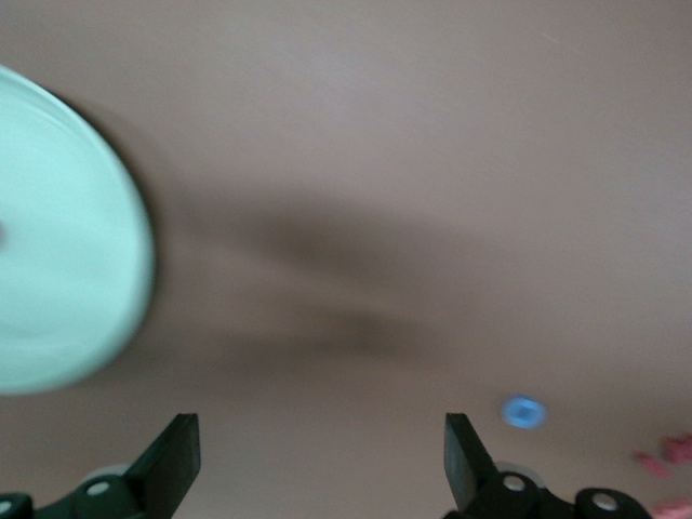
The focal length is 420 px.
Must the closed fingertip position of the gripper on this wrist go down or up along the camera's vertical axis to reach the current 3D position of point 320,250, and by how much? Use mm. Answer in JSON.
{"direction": "up", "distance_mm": 71}

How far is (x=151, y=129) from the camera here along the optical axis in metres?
0.25

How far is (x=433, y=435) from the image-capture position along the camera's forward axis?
0.32 m

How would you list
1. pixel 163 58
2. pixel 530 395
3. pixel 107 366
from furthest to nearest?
1. pixel 530 395
2. pixel 107 366
3. pixel 163 58

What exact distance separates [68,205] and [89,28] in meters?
0.10

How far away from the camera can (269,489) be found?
1.076ft

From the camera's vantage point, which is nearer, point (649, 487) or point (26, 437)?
point (26, 437)

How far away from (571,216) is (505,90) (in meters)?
0.10

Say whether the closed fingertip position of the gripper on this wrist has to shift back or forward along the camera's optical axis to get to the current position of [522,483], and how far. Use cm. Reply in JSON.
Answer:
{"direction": "back", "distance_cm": 6.2}

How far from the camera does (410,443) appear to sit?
32.3 centimetres

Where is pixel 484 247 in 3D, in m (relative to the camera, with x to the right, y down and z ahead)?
(0.092, -0.012, 0.284)

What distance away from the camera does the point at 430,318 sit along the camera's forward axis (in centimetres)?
29.6

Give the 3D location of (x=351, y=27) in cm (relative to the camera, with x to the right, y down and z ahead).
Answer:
(0.2, -13.9, 24.4)

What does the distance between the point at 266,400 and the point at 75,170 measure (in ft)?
0.64

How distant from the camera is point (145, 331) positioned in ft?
0.94

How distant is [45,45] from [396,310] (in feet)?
0.87

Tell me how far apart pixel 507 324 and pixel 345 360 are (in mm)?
119

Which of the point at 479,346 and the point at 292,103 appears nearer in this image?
the point at 292,103

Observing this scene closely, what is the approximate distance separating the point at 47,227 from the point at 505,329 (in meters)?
0.31

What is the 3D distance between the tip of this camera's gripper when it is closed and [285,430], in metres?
0.17

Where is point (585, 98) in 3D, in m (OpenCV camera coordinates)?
(0.149, -0.104, 0.261)

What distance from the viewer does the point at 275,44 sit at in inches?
9.62

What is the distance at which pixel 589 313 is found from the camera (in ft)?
0.99

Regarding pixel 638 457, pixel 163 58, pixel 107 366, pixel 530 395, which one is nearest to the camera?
pixel 163 58

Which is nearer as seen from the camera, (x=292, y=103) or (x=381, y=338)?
(x=292, y=103)

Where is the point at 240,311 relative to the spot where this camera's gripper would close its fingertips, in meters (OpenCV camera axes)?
(-0.064, -0.030, 0.123)

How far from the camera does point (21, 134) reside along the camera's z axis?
0.799 ft
